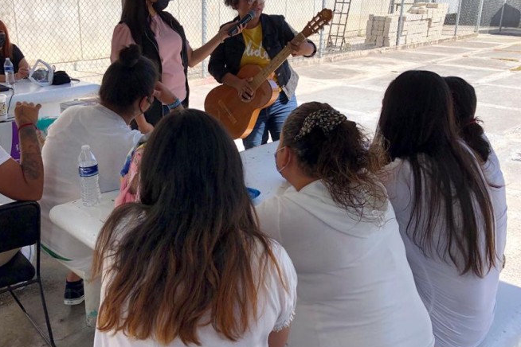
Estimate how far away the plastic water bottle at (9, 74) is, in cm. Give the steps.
Edge pixels: (7, 57), (10, 86)
Actual size ≈ 22.9 cm
Apparent size = √((10 − 7)² + (86 − 57)²) = 29 px
Focal length ≈ 520 px
Depth = focal length × actual size ÷ apparent size = 520 × 22.9 ÷ 29 = 410.6 cm
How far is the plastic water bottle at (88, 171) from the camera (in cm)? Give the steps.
Edge pixels: (86, 144), (91, 206)
Actual size ≈ 23.2 cm
Apparent size = √((91 − 86)² + (206 − 144)²) = 62 px
Depth = focal length × actual size ÷ apparent size = 520 × 23.2 ÷ 62 = 194.6 cm
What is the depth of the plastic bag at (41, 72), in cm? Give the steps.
Edge pixels: (31, 68), (52, 78)
Actual size ≈ 18.4 cm
Apparent size = √((52 − 31)² + (78 − 68)²) = 23 px
Depth = focal length × actual size ÷ apparent size = 520 × 18.4 ÷ 23 = 416.0 cm
